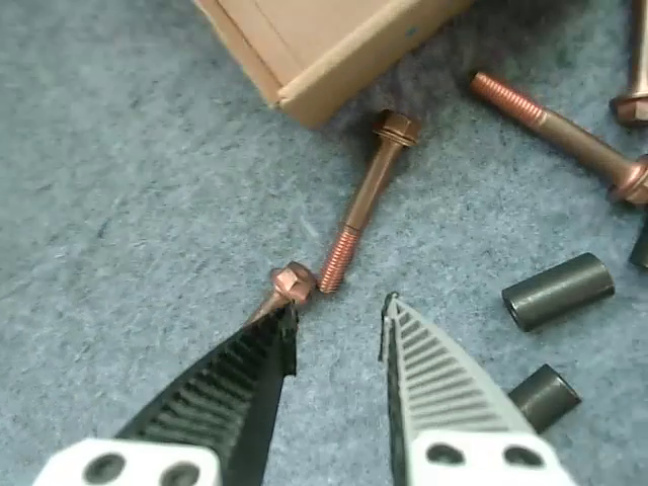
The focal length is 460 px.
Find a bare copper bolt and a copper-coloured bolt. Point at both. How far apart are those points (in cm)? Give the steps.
Bare copper bolt: at (397, 131), depth ≈ 16.7 cm
Copper-coloured bolt: at (294, 280), depth ≈ 17.8 cm
Gap in the image plane ≈ 6.8 cm
Depth gap = 17.8 - 16.7 = 1.1 cm
Distance = √(gap in the image plane² + depth gap²) = √(6.8² + 1.1²) = 6.9 cm
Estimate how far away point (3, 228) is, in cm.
21.4
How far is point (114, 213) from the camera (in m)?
0.20
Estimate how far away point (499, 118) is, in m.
0.17
